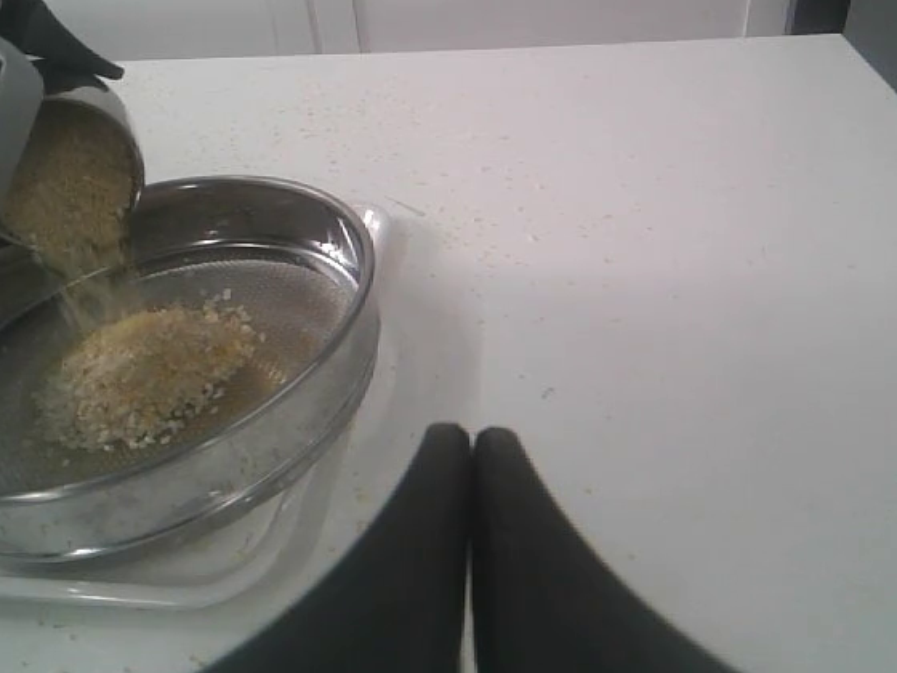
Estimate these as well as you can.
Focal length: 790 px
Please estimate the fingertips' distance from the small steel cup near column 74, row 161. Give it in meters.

About 0.27 meters from the small steel cup near column 74, row 161.

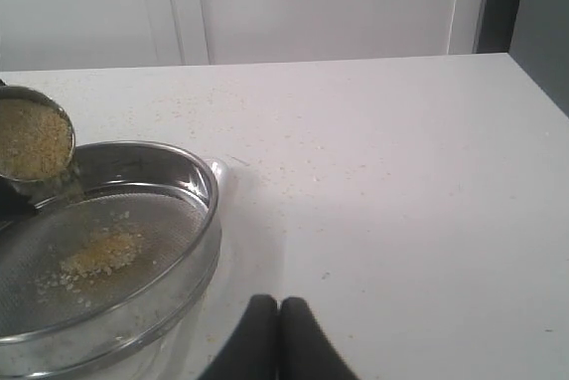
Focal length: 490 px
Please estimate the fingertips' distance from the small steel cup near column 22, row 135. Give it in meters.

About 0.26 meters from the small steel cup near column 22, row 135.

